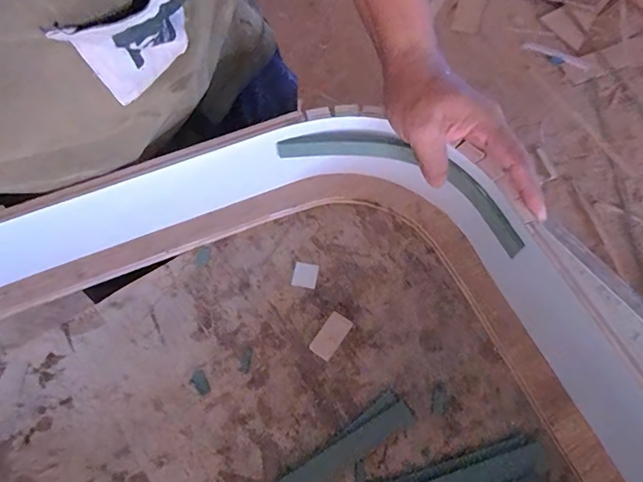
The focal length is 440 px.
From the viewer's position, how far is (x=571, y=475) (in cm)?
34.2

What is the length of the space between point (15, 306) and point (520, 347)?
463mm

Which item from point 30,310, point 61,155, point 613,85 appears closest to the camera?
point 61,155

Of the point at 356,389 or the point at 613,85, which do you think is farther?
the point at 613,85

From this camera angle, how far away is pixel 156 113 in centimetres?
34.6

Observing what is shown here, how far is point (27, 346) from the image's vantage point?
1.297 feet

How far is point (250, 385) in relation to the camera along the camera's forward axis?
0.38 meters

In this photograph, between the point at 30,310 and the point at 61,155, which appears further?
the point at 30,310

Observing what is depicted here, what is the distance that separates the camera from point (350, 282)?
0.43m

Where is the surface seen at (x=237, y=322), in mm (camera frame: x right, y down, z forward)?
(-78, 76, 407)

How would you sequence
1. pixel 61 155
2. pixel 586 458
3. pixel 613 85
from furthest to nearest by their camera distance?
pixel 613 85 → pixel 586 458 → pixel 61 155

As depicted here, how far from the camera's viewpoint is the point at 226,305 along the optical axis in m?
0.41

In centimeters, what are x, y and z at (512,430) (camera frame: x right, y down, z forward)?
(15.3, 15.3, 36.1)

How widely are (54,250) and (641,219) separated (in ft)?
5.03

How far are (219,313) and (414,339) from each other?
181 mm

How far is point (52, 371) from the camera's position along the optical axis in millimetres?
387

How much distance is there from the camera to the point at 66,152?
12.16 inches

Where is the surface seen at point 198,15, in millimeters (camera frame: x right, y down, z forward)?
(-97, -178, 343)

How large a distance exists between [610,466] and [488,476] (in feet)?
0.30

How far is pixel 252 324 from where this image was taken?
406mm

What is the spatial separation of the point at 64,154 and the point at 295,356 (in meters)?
0.25

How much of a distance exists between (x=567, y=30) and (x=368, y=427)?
1842 millimetres
